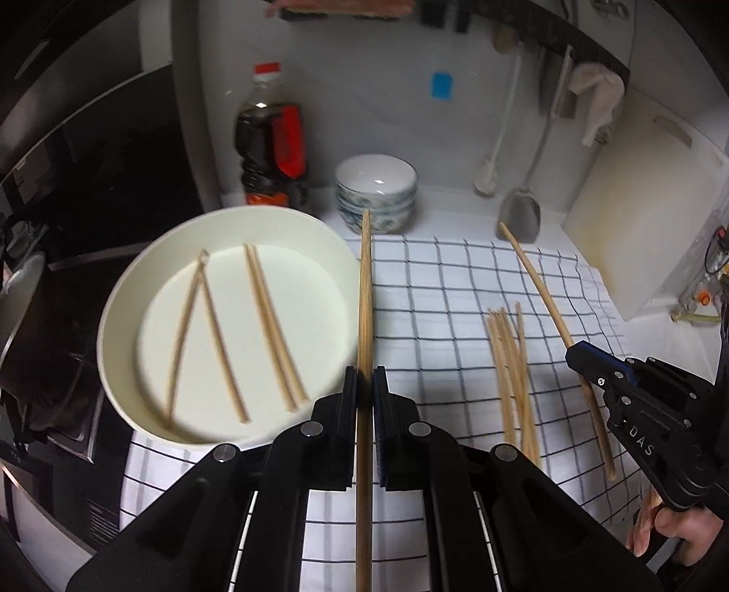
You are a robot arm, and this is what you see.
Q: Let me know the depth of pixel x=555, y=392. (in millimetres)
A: 276 mm
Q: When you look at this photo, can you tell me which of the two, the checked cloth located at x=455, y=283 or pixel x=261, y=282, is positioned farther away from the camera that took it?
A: The checked cloth located at x=455, y=283
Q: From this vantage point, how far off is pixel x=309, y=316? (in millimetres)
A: 294 mm
